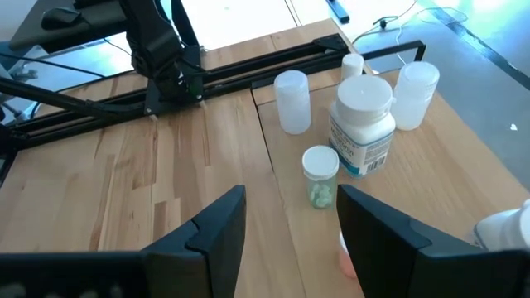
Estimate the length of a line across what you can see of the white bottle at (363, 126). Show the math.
Actual size ≈ 5.1 cm
Edges: (330, 126), (394, 126)
Apparent size = 394 - 330 = 64 px
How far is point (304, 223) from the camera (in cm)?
23.1
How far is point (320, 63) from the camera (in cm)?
57.0
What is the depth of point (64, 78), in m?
0.708
